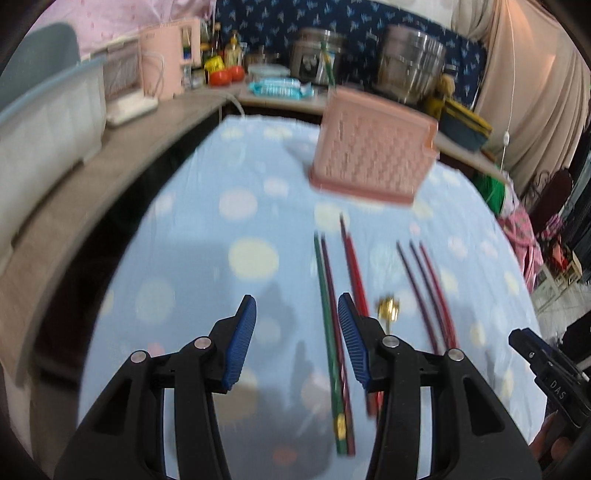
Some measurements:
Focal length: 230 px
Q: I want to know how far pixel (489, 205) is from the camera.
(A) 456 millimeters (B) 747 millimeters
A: B
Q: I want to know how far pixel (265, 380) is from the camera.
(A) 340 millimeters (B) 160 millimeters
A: B
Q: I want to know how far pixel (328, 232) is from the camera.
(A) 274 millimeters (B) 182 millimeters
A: A
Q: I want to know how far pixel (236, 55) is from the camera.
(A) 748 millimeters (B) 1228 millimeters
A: A
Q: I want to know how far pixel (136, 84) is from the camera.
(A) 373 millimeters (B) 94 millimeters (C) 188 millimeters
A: A
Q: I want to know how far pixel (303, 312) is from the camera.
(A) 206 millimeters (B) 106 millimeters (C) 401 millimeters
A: A
